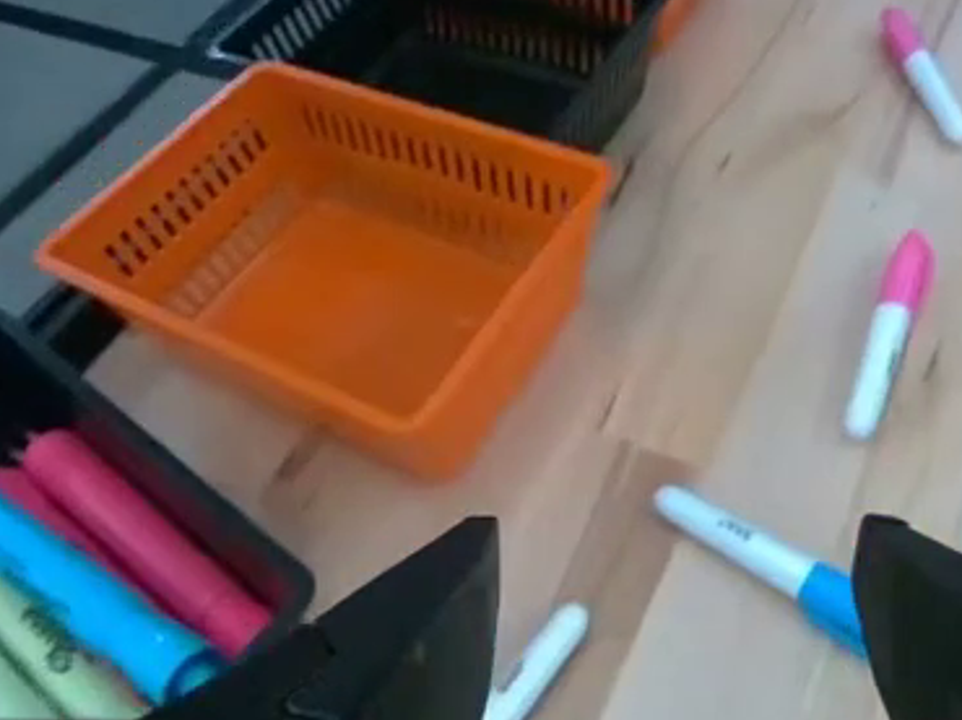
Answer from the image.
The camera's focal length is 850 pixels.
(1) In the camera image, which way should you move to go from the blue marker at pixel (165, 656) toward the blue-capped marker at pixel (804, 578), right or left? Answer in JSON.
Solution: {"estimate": "right"}
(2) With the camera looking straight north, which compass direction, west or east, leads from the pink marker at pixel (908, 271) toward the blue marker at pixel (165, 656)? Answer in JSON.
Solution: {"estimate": "west"}
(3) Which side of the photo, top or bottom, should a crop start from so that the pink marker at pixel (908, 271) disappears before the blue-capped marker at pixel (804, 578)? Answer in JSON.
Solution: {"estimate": "top"}
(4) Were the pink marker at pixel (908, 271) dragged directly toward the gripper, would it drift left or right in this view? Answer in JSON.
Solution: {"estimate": "left"}
